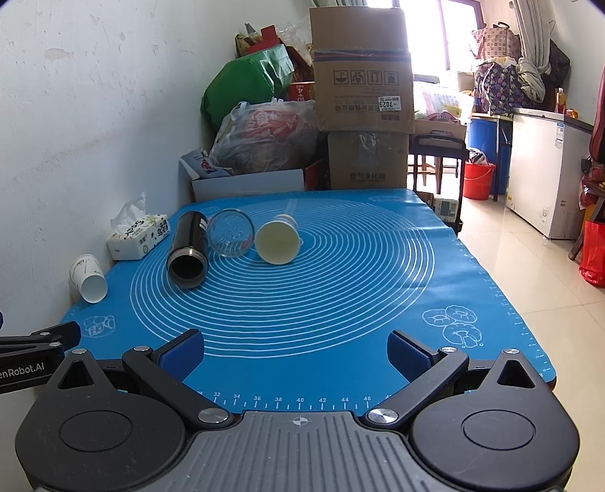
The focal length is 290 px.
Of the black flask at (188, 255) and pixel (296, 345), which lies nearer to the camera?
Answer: Pixel (296, 345)
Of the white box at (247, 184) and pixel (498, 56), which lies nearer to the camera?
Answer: The white box at (247, 184)
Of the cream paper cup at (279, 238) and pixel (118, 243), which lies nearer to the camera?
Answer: The cream paper cup at (279, 238)
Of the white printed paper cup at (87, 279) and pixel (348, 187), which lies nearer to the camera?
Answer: The white printed paper cup at (87, 279)
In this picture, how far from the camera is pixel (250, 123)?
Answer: 81.5 cm
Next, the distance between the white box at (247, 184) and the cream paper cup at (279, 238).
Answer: 42.7 cm
